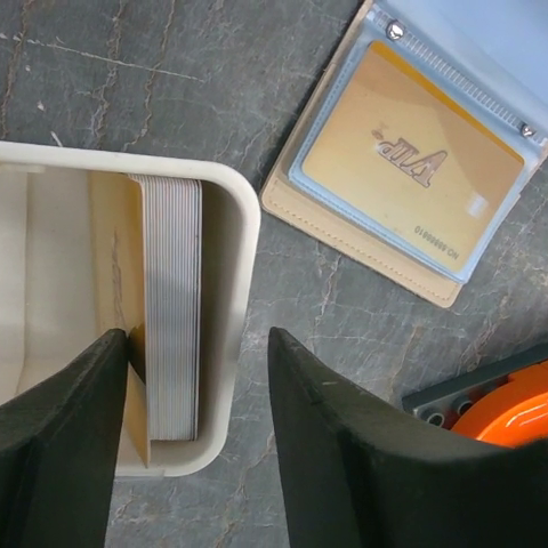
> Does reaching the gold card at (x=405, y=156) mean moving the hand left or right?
right
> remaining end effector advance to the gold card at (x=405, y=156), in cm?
7.2
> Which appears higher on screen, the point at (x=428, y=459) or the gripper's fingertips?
the gripper's fingertips
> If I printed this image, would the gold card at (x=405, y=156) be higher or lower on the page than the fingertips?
higher
